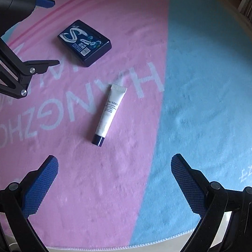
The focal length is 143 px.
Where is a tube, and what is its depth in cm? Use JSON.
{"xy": [108, 113], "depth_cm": 16.9}
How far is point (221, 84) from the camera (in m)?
0.16
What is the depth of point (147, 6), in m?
0.21
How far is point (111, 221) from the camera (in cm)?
14.8
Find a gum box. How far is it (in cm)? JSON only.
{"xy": [84, 42], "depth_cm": 18.1}
